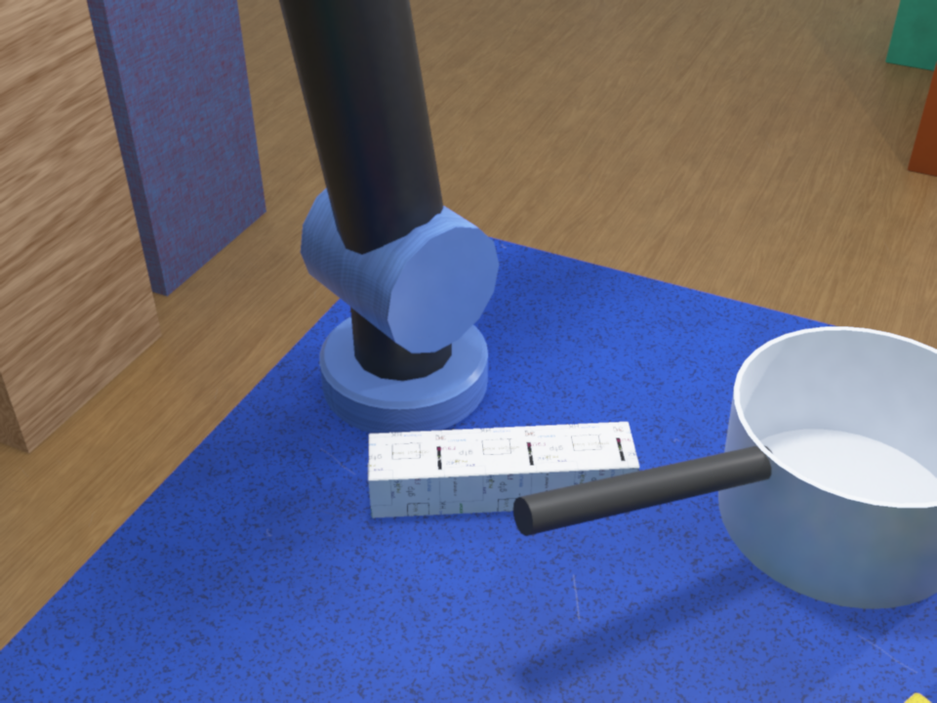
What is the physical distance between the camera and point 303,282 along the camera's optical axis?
2.144 meters

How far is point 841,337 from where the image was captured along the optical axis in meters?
0.774

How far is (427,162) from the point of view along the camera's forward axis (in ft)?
2.379

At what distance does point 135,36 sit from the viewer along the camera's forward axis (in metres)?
1.833

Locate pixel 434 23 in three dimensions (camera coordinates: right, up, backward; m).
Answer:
(-0.094, 0.914, -3.112)

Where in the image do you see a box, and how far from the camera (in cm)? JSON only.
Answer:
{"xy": [490, 466], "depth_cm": 74.9}

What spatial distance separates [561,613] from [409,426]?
0.620ft

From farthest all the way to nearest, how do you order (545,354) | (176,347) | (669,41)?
(669,41) → (176,347) → (545,354)

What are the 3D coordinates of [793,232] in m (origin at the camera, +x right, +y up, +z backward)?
(0.661, 0.242, -2.272)

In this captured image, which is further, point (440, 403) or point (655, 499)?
point (440, 403)

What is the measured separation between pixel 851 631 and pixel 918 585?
2.02 inches

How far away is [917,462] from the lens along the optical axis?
79.7cm

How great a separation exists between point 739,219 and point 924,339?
47.8cm

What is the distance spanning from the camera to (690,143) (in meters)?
2.569

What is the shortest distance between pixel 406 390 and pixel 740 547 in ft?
0.848

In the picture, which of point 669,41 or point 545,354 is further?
point 669,41

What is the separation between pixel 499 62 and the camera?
291.1cm

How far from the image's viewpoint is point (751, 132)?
260.8 cm
